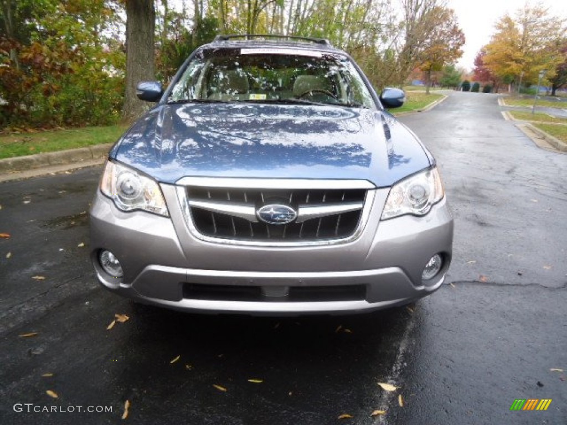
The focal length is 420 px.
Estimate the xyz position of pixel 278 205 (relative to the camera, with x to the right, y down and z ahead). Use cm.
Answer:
(-2, -3, 186)

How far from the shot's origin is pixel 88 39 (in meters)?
8.62

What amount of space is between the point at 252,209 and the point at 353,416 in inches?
39.8

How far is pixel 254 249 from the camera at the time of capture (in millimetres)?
1827

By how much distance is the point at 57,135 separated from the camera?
7.58 m

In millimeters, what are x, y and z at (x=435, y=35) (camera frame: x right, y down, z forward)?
(7968, -9304, 21922)

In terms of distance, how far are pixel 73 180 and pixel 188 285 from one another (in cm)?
443

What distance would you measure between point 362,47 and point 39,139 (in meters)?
13.4

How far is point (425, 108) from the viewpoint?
77.9 feet

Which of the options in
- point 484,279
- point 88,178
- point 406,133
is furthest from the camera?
point 88,178

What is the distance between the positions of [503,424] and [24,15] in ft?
37.0

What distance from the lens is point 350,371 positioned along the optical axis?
6.92 ft

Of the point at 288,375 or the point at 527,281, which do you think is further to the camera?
the point at 527,281

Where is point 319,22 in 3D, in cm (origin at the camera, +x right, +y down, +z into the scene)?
(113, -598, 1320)

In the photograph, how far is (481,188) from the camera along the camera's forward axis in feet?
19.7

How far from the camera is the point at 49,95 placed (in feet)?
26.9

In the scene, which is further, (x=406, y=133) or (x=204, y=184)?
(x=406, y=133)

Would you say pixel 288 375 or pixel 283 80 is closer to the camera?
pixel 288 375

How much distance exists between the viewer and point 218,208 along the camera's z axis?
1.87m

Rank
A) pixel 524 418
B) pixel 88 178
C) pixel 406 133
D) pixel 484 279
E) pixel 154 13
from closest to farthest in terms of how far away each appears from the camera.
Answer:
pixel 524 418
pixel 406 133
pixel 484 279
pixel 88 178
pixel 154 13

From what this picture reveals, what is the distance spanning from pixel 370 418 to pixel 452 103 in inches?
1253

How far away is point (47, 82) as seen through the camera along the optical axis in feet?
26.3

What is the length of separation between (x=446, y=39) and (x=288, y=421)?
4562 centimetres
